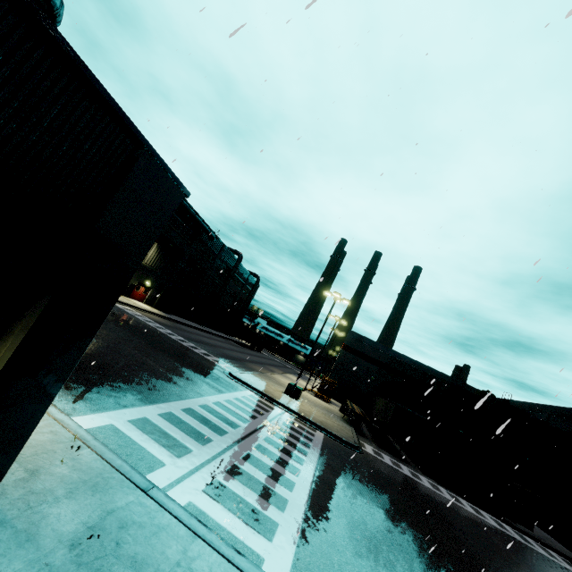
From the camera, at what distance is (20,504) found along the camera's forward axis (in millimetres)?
3885

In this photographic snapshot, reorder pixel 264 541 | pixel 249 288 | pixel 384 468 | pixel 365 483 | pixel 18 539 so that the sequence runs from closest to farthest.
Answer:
pixel 18 539 < pixel 264 541 < pixel 365 483 < pixel 384 468 < pixel 249 288

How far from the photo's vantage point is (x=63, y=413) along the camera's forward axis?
630 cm

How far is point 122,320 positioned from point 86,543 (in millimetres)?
20491

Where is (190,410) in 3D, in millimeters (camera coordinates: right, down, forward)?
(-3677, 4816, 11047)

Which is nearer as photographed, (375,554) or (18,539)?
(18,539)

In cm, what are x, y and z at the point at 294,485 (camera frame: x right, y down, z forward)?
(28, 648, 928)

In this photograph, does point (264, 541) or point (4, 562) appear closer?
point (4, 562)

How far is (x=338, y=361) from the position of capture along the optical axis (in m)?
45.3

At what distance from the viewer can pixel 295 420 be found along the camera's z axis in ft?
60.4

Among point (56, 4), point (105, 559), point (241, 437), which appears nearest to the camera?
point (105, 559)

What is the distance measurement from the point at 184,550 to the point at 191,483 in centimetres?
231

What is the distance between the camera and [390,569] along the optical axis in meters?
7.38

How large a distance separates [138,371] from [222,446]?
5479 mm

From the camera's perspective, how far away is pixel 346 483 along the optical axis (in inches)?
467

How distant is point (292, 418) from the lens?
18.5 meters

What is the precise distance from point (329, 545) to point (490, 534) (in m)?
14.8

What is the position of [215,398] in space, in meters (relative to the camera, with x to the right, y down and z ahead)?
(-3.52, 5.62, 14.34)

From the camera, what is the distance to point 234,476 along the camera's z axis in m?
7.95

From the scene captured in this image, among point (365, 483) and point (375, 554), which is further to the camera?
point (365, 483)

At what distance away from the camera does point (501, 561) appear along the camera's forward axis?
12227 millimetres

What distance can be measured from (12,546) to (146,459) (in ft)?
11.4

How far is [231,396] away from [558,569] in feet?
65.7
